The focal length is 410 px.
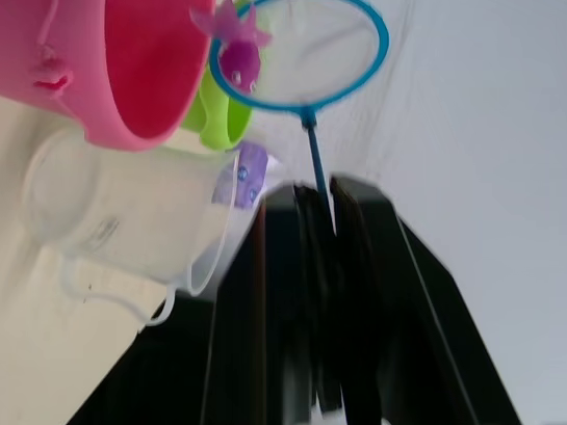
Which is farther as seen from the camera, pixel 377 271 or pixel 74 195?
pixel 74 195

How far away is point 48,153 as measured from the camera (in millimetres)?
244

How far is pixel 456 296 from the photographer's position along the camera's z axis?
64mm

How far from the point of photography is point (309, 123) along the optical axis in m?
0.161

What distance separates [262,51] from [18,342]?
10.64 inches

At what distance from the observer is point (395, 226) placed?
0.226 feet

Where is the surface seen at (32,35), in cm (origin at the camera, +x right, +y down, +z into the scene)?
(-7.4, -5.2, 11.7)

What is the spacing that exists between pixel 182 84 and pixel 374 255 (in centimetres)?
15.8

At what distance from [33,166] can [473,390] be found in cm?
25.4

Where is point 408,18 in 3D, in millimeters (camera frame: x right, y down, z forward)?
(204, -318, 653)

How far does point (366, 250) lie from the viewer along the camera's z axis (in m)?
0.066

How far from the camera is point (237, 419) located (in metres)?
0.060

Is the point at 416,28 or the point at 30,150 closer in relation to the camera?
the point at 30,150

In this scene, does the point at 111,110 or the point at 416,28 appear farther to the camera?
the point at 416,28

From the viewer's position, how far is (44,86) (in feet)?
0.433

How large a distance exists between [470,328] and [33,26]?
135 millimetres

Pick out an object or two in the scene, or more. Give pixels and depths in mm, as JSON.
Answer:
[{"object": "pink fish", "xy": [236, 46], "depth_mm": 171}]

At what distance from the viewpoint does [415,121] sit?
68.2 centimetres
